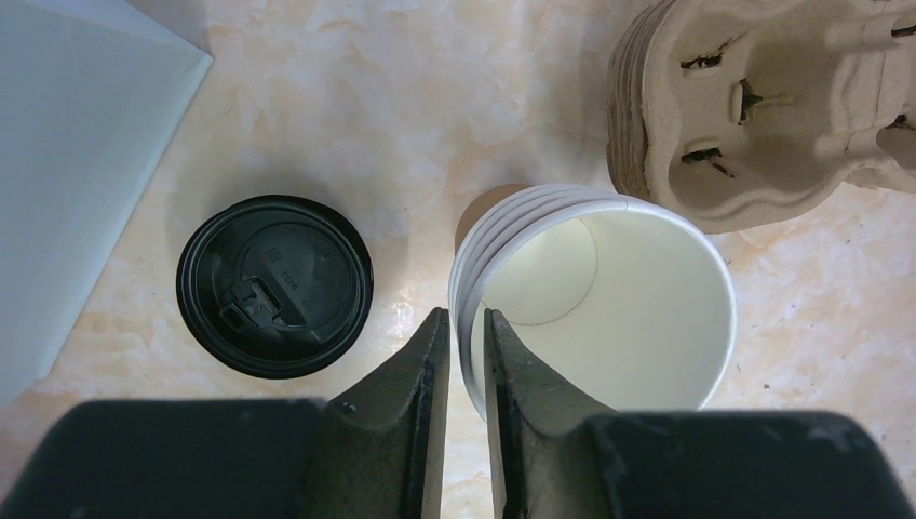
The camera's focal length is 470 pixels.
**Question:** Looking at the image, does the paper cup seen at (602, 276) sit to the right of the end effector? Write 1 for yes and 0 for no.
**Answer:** 1

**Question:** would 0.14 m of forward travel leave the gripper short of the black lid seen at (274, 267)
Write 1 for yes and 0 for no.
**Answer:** 0

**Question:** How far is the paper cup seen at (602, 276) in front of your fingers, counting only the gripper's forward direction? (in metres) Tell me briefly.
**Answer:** About 0.04 m, forward only.

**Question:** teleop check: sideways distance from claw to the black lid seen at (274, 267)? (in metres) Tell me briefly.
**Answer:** Probably 0.10 m to the left.

